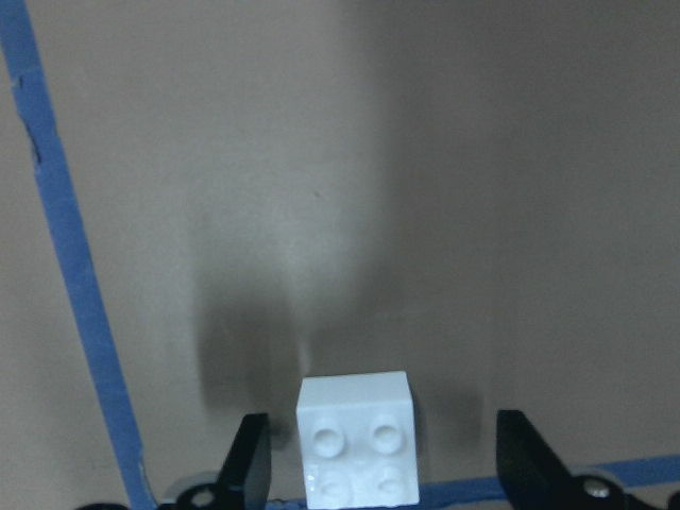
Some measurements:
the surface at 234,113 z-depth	14 cm
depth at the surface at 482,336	15 cm
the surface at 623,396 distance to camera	15 cm
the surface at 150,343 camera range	16 cm
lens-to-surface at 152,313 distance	15 cm
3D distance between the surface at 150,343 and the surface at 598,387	14 cm
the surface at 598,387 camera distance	15 cm
